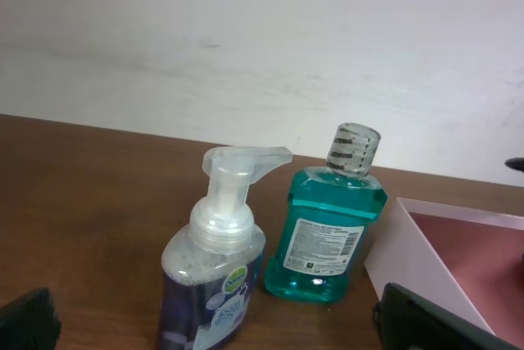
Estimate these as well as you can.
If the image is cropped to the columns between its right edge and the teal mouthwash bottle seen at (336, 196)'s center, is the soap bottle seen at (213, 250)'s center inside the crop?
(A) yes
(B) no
(B) no
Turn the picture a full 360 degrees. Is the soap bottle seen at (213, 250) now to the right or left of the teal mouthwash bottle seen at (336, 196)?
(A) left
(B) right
(A) left
